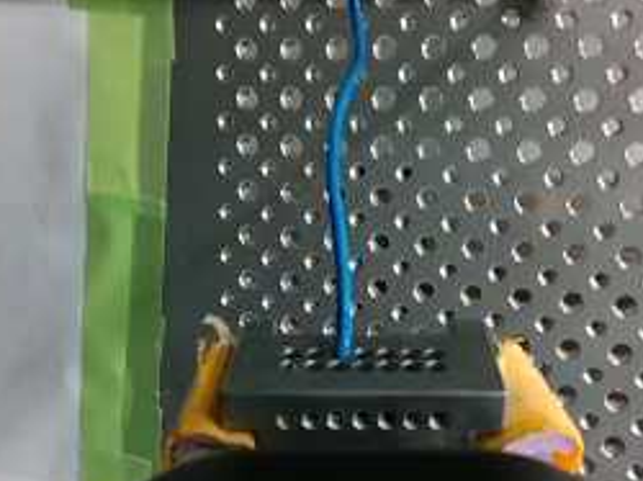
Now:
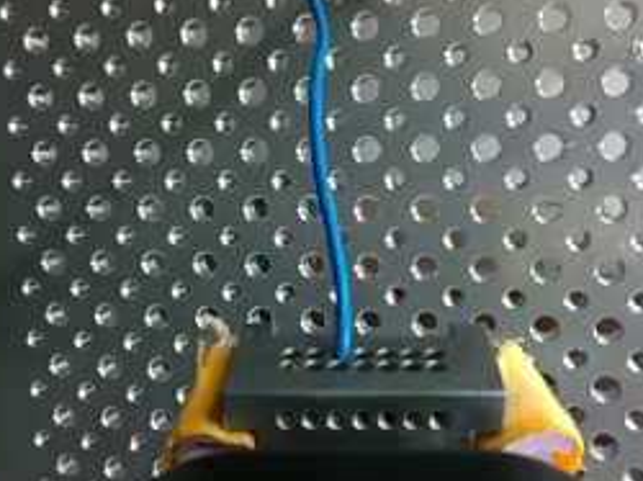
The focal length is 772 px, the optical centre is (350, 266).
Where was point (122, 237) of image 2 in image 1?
[308, 218]
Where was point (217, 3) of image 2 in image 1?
[406, 23]
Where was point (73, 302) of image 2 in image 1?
[262, 270]
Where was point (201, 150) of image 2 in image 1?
[383, 147]
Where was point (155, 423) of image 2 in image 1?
hidden
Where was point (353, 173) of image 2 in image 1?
[516, 171]
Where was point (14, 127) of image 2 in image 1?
[222, 122]
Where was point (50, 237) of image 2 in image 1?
[247, 215]
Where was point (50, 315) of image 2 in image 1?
[242, 279]
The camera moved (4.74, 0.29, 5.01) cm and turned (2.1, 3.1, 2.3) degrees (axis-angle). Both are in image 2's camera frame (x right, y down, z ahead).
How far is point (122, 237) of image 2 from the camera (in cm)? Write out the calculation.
In image 1: (308, 218)
Lens distortion: small
Without the rotation = (308, 218) rotated by (-2.1, -3.1, -2.3) degrees = (265, 249)
Disparity in x = 265 - 122 = 143 px
Pixels from centre = 265 - 350 = -85 px
Depth = (focal length * move right - pixels from centre * move ahead) / disparity = (772 * 4.74 - (-85) * 5.01) / 143 = (3659.28 - (-425.85)) / 143 = 4085.13 / 143 = 28.6 cm
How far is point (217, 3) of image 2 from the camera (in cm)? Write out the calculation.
In image 1: (406, 23)
Lens distortion: small
Without the rotation = (406, 23) rotated by (-2.1, -3.1, -2.3) degrees = (355, 53)
Disparity in x = 355 - 217 = 138 px
Pixels from centre = 355 - 350 = 5 px
Depth = (focal length * move right - pixels from centre * move ahead) / disparity = (772 * 4.74 - 5 * 5.01) / 138 = (3659.28 - 25.05) / 138 = 3634.23 / 138 = 26.3 cm
